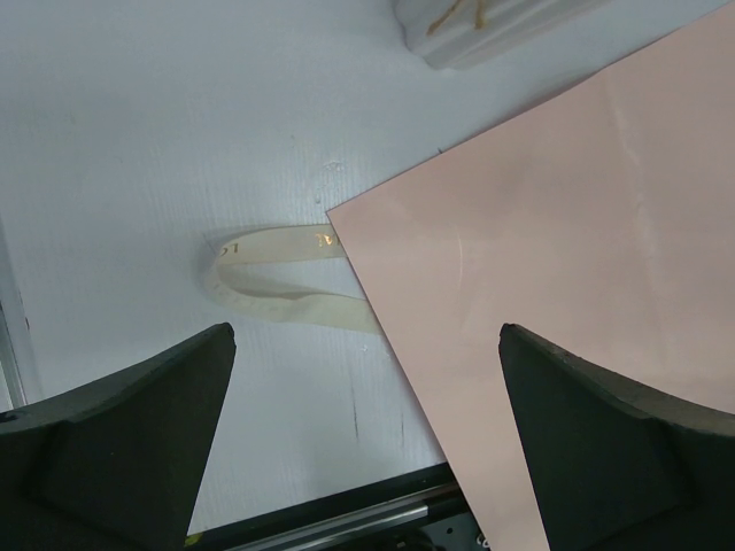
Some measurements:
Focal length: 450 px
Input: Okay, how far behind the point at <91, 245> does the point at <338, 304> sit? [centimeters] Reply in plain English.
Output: The gap is 6.0 cm.
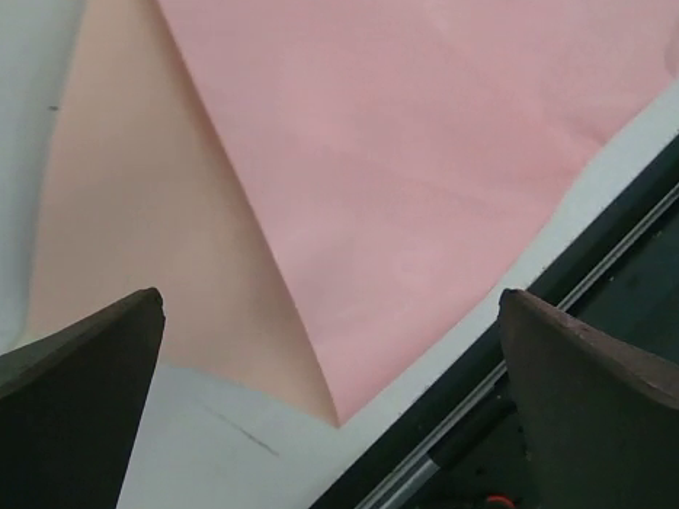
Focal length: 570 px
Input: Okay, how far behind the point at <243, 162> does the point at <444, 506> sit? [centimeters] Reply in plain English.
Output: The gap is 7.9 cm.
